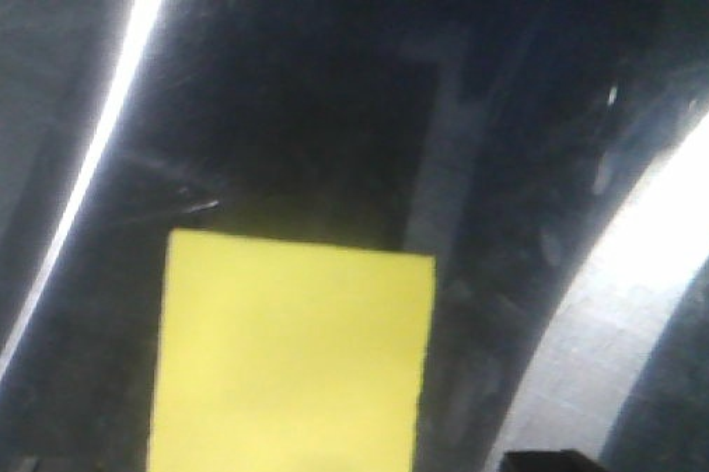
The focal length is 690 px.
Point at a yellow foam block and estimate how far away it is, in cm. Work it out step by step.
Position in the image: (289, 371)
Edge pixels: (159, 360), (419, 388)
Apparent size = sqrt((419 - 159)^2 + (388 - 360)^2) = 262 px
Real size: about 5.9 cm
Distance = focal length * real size / apparent size = 690 * 5.9 / 262 = 15.5 cm
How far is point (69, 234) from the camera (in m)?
0.210
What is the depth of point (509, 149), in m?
0.218
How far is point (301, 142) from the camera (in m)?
0.212
